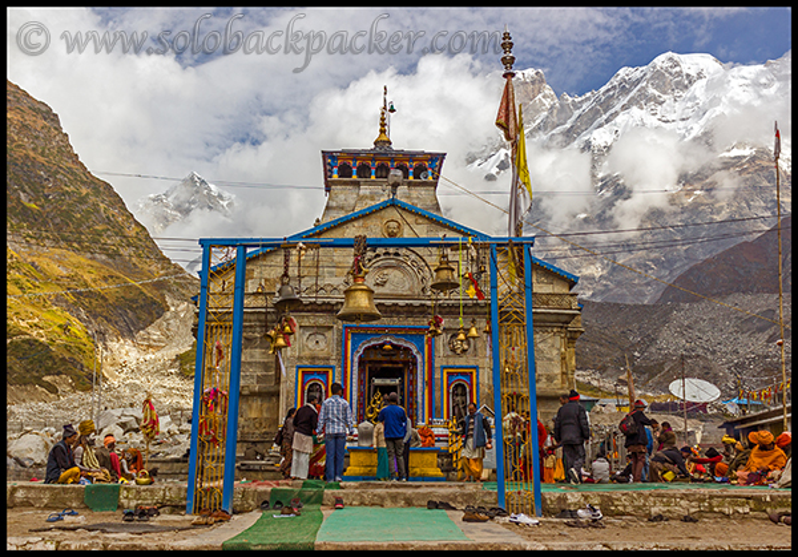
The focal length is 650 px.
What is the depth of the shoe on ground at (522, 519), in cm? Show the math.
Edges: (509, 517), (539, 521)
Real span ≈ 39.5 cm
Span in pixels = √((539 - 509)² + (521 - 517)²) = 30 px
Distance = focal length × real span / span in pixels = 650 × 39.5 / 30 = 855.8 cm
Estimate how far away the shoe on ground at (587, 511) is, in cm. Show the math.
Edges: (576, 512), (602, 514)
Real span ≈ 36.8 cm
Span in pixels = √((602 - 576)² + (514 - 512)²) = 26 px
Distance = focal length × real span / span in pixels = 650 × 36.8 / 26 = 920.0 cm
